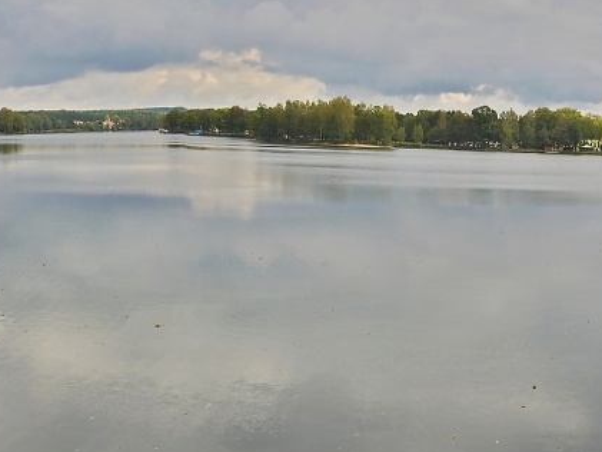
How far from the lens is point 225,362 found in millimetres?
13640

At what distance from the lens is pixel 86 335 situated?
48.8 feet

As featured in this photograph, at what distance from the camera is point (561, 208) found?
4188 cm

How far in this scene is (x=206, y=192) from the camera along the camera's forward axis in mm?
44833

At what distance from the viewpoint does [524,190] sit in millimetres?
52732

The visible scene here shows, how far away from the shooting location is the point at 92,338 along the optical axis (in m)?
14.7

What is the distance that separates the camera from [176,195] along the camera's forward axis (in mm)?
42770

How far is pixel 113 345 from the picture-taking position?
46.9 ft

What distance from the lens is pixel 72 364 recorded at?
521 inches

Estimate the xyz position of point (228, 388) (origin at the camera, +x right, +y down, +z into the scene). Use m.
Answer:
(-0.95, 2.05, 12.42)
